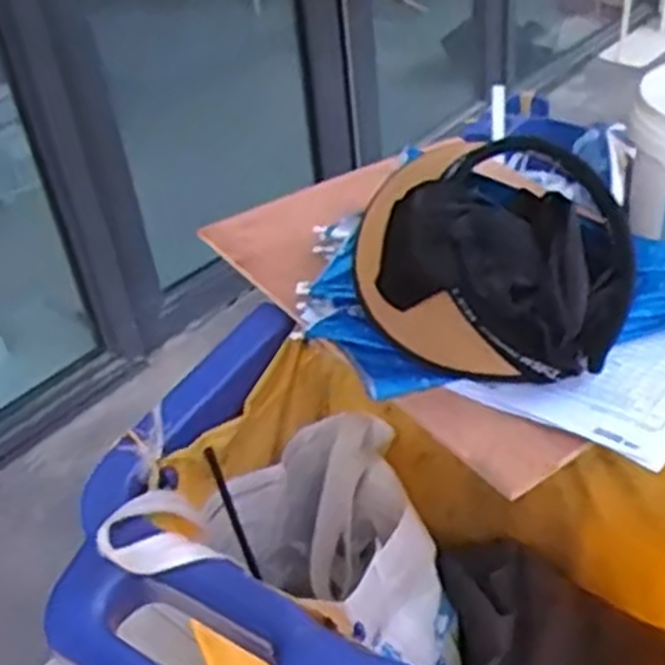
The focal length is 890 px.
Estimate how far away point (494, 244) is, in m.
0.571
